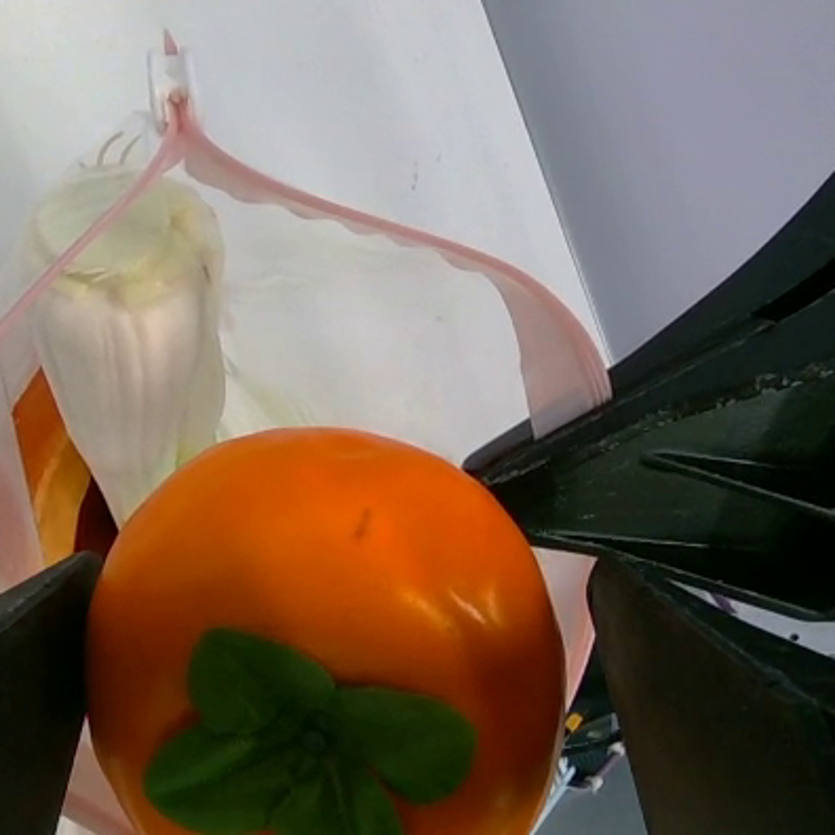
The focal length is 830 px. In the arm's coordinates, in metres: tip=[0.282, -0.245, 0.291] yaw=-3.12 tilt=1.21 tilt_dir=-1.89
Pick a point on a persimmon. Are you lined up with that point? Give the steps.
Persimmon: at (329, 680)
Where the gripper would land if lowered straight down: (353, 573)
Offset right in the image ≈ -0.024 m
Offset up in the image ≈ -0.017 m
Image right, in the arm's axes = (cos(yaw), sin(yaw)) = (cos(-3.12), sin(-3.12)) = (-1.000, -0.022)
Image up, in the arm's axes = (-sin(yaw), cos(yaw)) = (0.022, -1.000)
Move = offset right × image right + offset up × image up = -0.024 × (-1.000, -0.022) + (-0.017) × (0.022, -1.000) = (0.024, 0.018) m
Target = tip + move = (0.282, -0.245) + (0.024, 0.018) = (0.306, -0.227) m
Distance to move = √(0.024² + 0.018²) = 0.030 m
Lined up (within 0.02 m)? 0.030 ≥ 0.02, so no
